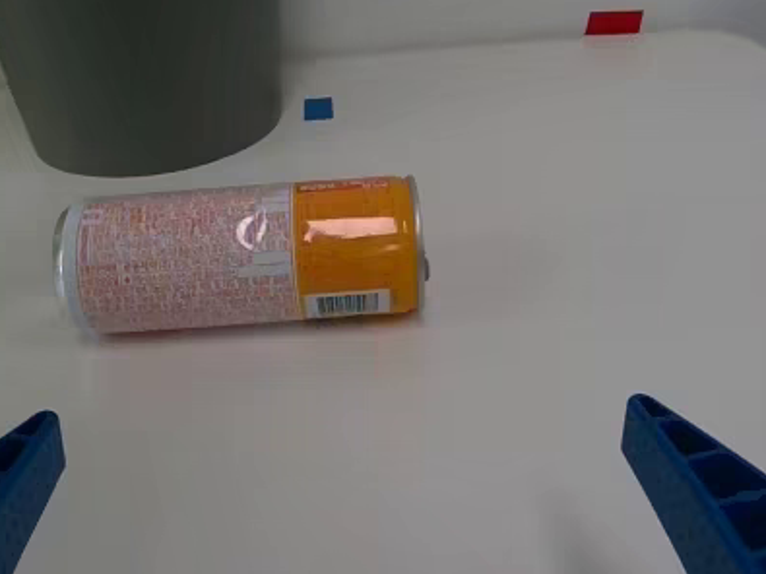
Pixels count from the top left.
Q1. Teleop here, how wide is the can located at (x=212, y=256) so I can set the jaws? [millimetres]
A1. 50mm

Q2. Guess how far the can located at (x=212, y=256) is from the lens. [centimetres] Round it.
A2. 27cm

